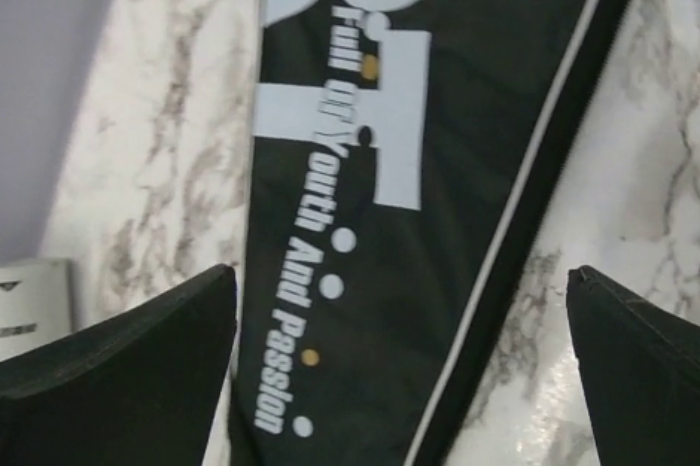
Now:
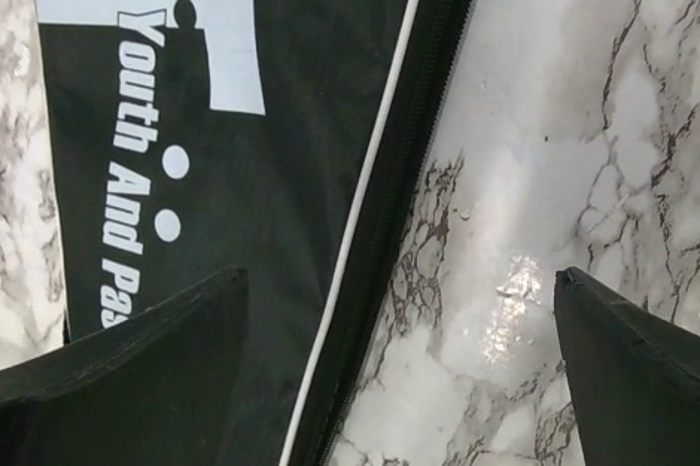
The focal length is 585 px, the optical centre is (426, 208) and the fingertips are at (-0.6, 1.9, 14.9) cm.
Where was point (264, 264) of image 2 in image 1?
[405, 320]
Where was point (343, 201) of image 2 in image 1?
[470, 276]
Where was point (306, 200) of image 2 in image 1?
[443, 274]
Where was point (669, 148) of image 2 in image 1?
out of view
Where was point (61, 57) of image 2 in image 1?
[266, 160]
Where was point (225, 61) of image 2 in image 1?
[394, 171]
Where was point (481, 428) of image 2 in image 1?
[563, 462]
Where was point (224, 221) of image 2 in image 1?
[378, 286]
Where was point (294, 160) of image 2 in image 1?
[437, 243]
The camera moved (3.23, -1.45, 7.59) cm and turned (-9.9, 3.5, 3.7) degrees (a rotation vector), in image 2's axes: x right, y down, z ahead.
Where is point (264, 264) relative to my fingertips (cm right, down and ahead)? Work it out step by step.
Match in image 1: (405, 320)
Lens distortion: small
Without the rotation = (405, 320) rotated by (9.9, -3.5, -3.7) degrees = (374, 220)
Shift in x = 374 − 264 = 110 px
Pixels from centre = 374 − 426 = -52 px
Depth = (focal length × move right − pixels from centre × move ahead) ÷ shift = (585 × 3.23 − (-52) × 7.59) ÷ 110 = (1889.55 − (-394.68)) ÷ 110 = 2284.23 ÷ 110 = 20.8 cm
Right of the camera = (x − centre x) × depth ÷ focal length = (264 − 426) × 20.8 ÷ 585 = -5.8 cm
Down from the camera = (y − centre y) × depth ÷ focal length = (264 − 208) × 20.8 ÷ 585 = 2.0 cm
Offset = (right, down, depth) − fingertips = (-5.8, 2.0, 20.8) − (-0.6, 1.9, 14.9) = (-5.2, 0.1, 5.9) cm
Would closing now pinch that exact spot? no
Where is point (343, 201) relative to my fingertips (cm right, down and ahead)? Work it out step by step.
Match in image 1: (470, 276)
Lens distortion: small
Without the rotation = (470, 276) rotated by (9.9, -3.5, -3.7) degrees = (435, 173)
Shift in x = 435 − 343 = 92 px
Pixels from centre = 435 − 426 = 9 px
Depth = (focal length × move right − pixels from centre × move ahead) ÷ shift = (585 × 3.23 − 9 × 7.59) ÷ 92 = (1889.55 − 68.31) ÷ 92 = 1821.24 ÷ 92 = 19.8 cm
Right of the camera = (x − centre x) × depth ÷ focal length = (343 − 426) × 19.8 ÷ 585 = -2.8 cm
Down from the camera = (y − centre y) × depth ÷ focal length = (201 − 208) × 19.8 ÷ 585 = -0.2 cm
Offset = (right, down, depth) − fingertips = (-2.8, -0.2, 19.8) − (-0.6, 1.9, 14.9) = (-2.2, -2.1, 4.9) cm
Would closing now pinch that exact spot? no
